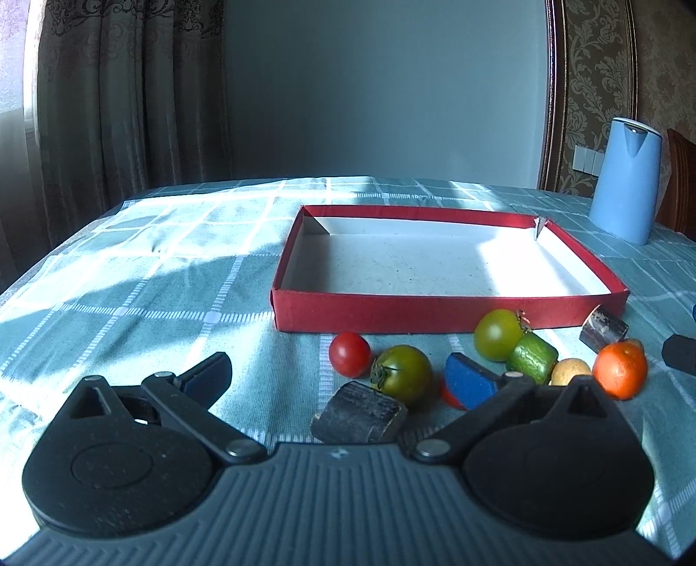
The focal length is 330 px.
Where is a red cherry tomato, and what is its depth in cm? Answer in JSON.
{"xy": [349, 350], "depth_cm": 18.3}
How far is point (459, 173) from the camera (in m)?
1.10
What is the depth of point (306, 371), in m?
0.19
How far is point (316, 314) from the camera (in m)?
0.21
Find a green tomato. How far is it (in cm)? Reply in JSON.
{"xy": [499, 331], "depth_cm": 18.7}
